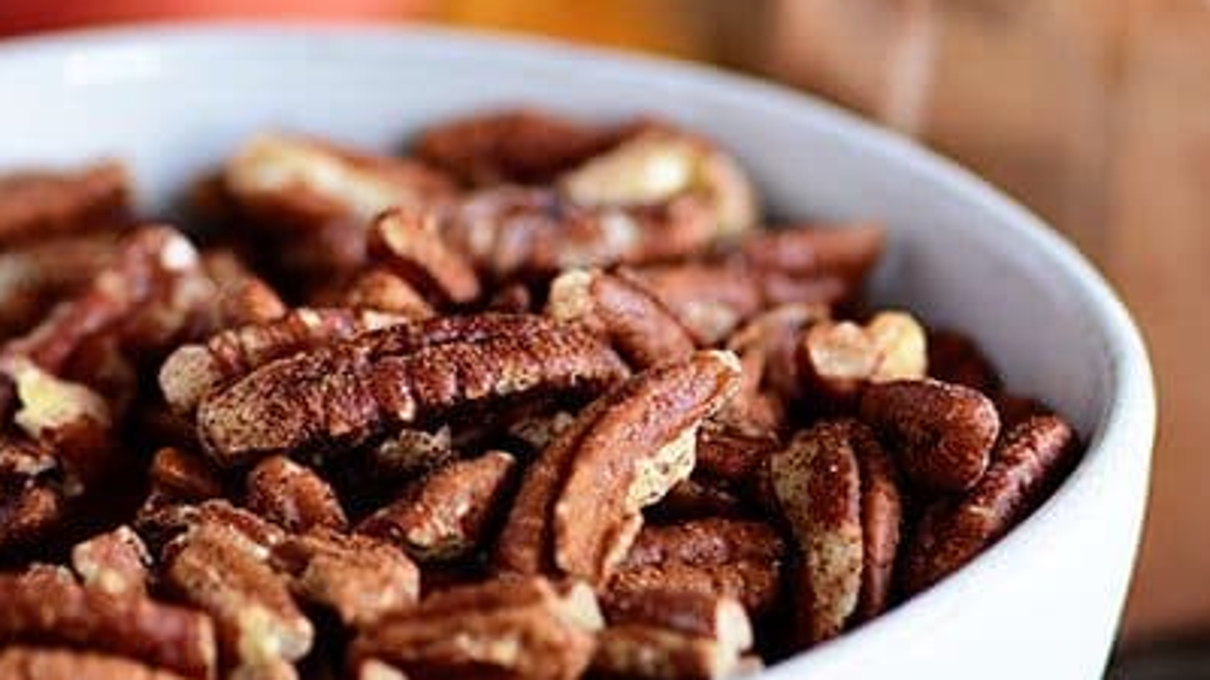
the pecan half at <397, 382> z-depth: 35.2 cm
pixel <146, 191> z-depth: 40.3 cm
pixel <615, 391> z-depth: 35.3 cm
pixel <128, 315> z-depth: 36.8 cm
